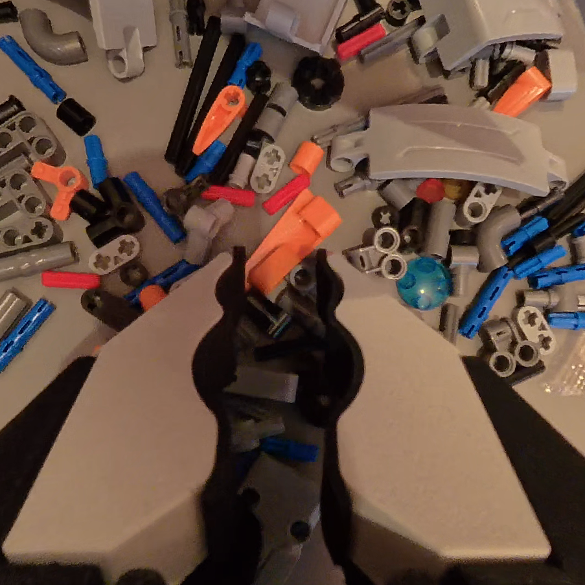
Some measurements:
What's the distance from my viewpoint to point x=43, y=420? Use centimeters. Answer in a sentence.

In camera coordinates, point x=43, y=420 has a depth of 7.9 cm.

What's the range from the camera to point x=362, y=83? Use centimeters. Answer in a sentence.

The distance between the lens and point x=362, y=83 is 16.5 cm.

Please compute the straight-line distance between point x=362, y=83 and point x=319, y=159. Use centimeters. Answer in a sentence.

Measured point to point, point x=362, y=83 and point x=319, y=159 are 3.1 cm apart.

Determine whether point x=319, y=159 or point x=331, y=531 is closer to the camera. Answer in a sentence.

From the camera's viewpoint, the closer of point x=319, y=159 and point x=331, y=531 is point x=331, y=531.

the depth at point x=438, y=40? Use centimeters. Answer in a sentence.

Point x=438, y=40 is at a depth of 15.7 cm.

